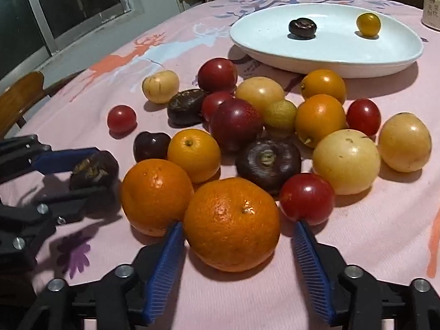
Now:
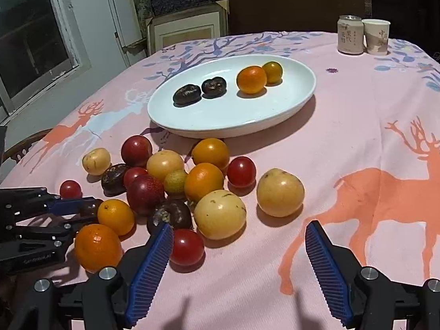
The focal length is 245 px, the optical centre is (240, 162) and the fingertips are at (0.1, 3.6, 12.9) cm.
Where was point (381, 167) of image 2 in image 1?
out of view
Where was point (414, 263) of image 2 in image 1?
out of view
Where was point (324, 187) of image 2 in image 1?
out of view
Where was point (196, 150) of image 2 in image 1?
[308, 80]
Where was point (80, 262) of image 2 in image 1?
[127, 214]
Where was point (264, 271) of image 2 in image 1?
[414, 242]
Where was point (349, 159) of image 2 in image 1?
out of view
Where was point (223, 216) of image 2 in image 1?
[360, 161]
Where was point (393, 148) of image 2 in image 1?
out of view
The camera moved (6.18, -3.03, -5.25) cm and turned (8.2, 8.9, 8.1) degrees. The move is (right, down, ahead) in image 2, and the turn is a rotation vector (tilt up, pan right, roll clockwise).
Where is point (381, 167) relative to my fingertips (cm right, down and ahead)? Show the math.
In image 1: out of view, so can't triangulate
Depth by eye ≈ 21.6 cm
Right of the camera ≈ 14.1 cm
Down from the camera ≈ 0.5 cm
From the fingertips = (right, down, depth) - fingertips = (14.1, 0.5, 21.6) - (0.1, 3.6, 12.9) = (14.0, -3.1, 8.7) cm
Between the fingers? no
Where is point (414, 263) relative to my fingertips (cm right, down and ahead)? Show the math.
In image 1: out of view, so can't triangulate
Depth by eye ≈ 14.2 cm
Right of the camera ≈ 13.5 cm
Down from the camera ≈ 7.8 cm
From the fingertips = (right, down, depth) - fingertips = (13.5, 7.8, 14.2) - (0.1, 3.6, 12.9) = (13.4, 4.2, 1.3) cm
Between the fingers? no
